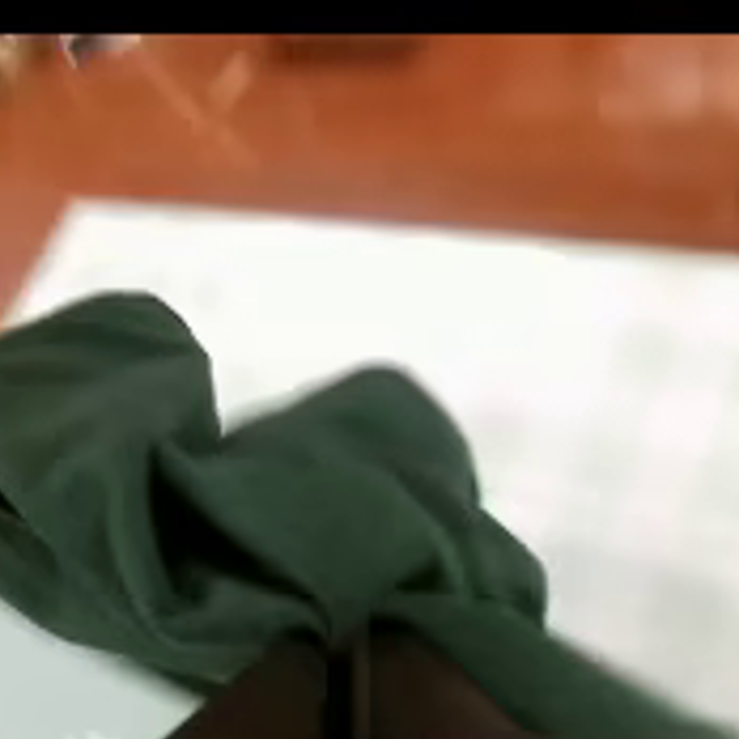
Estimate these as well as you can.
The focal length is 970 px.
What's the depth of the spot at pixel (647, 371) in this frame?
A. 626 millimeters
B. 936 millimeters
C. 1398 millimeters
A. 626 millimeters
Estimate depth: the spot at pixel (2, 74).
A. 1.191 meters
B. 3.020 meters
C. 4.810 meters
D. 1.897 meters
A. 1.191 meters
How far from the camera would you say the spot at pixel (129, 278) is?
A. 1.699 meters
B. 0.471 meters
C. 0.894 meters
C. 0.894 meters
